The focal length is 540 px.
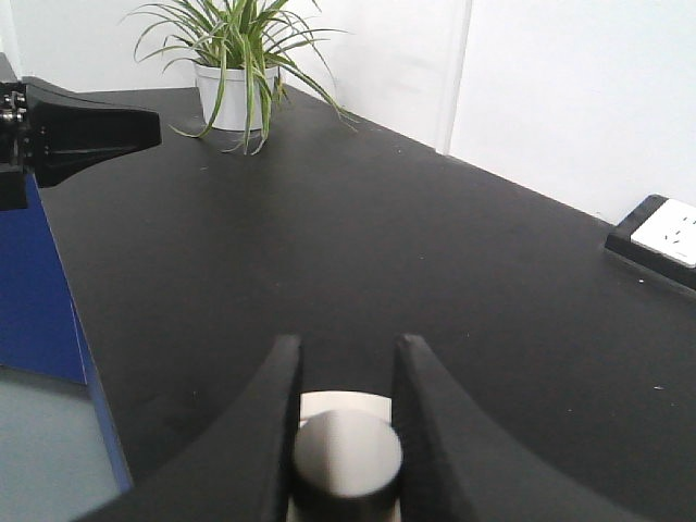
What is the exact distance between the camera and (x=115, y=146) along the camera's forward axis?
319mm

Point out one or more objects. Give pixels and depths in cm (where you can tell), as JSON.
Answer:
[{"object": "blue panel", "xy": [33, 283], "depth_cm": 122.9}, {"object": "cream lid", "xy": [345, 401]}, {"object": "round knob", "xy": [346, 467], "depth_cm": 10.1}, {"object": "potted plant", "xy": [234, 60], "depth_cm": 107.9}]

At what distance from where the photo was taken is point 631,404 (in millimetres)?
470

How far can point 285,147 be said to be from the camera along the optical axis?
1.060 meters

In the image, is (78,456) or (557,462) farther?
(78,456)

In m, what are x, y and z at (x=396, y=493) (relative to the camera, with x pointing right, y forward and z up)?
(0.010, 0.103, -0.048)

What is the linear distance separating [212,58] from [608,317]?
902 millimetres

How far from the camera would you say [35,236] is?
3.833 feet

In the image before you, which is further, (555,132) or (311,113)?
(311,113)

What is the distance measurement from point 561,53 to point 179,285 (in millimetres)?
669

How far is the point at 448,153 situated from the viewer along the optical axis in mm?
1101

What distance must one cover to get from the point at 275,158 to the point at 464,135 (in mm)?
372

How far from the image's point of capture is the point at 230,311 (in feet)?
1.819

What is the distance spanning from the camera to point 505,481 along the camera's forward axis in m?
0.068

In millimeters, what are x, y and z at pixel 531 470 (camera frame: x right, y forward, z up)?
(25, 71, -30)

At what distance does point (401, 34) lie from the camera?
114.5 centimetres

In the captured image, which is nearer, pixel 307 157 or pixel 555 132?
pixel 555 132

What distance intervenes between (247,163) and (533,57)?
51.7 cm
